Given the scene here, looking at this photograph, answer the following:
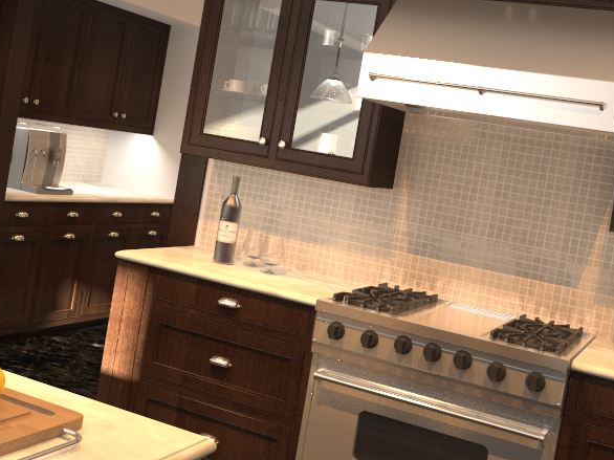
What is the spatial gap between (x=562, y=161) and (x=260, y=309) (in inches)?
52.5

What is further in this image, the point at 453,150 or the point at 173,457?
the point at 453,150

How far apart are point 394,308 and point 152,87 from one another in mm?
3877

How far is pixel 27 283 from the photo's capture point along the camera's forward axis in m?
5.47

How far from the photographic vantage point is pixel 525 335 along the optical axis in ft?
11.1

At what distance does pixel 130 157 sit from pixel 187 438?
5.40 meters

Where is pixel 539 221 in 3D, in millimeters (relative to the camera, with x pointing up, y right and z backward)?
(35, 933, -3733)

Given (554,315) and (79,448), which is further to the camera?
(554,315)

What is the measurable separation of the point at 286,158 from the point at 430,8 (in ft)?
2.81

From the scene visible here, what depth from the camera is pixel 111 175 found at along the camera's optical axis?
22.9 ft

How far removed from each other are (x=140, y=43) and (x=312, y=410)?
379 cm

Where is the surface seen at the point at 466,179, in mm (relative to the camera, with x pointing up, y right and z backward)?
(210, 665, -3849)

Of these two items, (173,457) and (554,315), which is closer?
(173,457)

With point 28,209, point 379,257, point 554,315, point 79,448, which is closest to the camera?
point 79,448

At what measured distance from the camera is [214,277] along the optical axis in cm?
364

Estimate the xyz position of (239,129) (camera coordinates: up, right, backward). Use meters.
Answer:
(0.43, -0.29, -3.95)

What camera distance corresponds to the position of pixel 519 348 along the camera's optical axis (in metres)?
3.10

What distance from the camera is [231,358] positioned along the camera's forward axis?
3.64 m

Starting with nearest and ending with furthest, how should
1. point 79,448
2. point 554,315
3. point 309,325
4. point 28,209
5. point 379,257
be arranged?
point 79,448 < point 309,325 < point 554,315 < point 379,257 < point 28,209

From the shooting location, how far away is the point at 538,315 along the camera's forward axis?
3743mm

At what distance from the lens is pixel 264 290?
3.55m

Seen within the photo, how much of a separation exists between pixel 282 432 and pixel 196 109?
1.43 m

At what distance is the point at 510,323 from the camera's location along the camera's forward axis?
3472 mm
